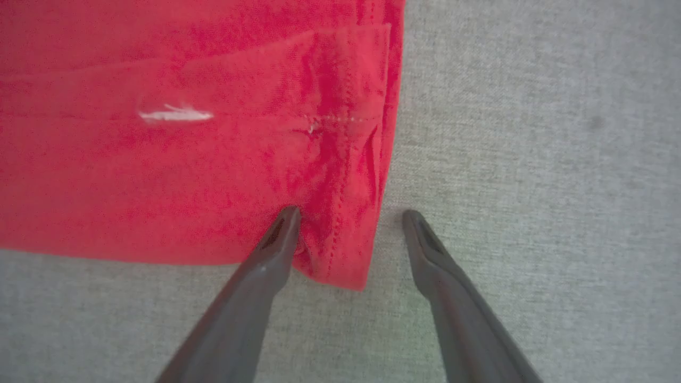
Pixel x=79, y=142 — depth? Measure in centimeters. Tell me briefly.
Roughly 9.6 centimetres from the viewpoint.
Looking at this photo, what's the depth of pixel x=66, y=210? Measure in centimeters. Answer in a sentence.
It's roughly 9.7 centimetres from the lens.
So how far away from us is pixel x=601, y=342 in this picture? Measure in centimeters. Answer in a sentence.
That's 10.3 centimetres.
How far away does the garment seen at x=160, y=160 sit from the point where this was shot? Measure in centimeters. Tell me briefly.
Close to 9.6 centimetres.
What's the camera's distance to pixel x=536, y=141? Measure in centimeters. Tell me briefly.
Maybe 9.8 centimetres.
